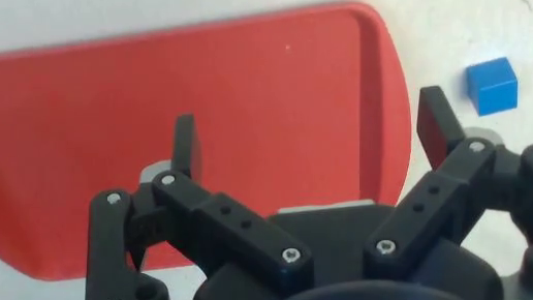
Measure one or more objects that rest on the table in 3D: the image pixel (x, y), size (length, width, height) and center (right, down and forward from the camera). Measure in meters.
- blue cube: [492, 86], [0.032, 0.029, 0.029], [0.170, -0.049, 0.506] m

